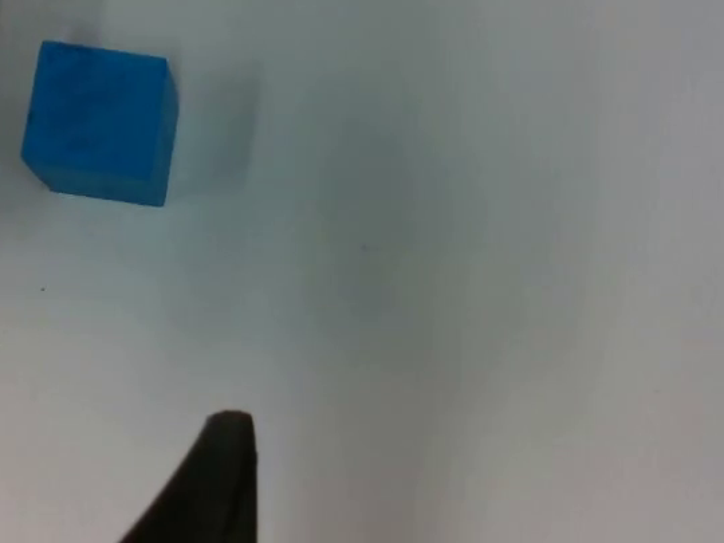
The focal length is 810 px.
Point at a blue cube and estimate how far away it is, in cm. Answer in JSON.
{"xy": [99, 137], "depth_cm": 31.5}
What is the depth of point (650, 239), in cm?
36.8
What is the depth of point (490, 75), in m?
0.382
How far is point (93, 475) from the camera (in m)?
0.336
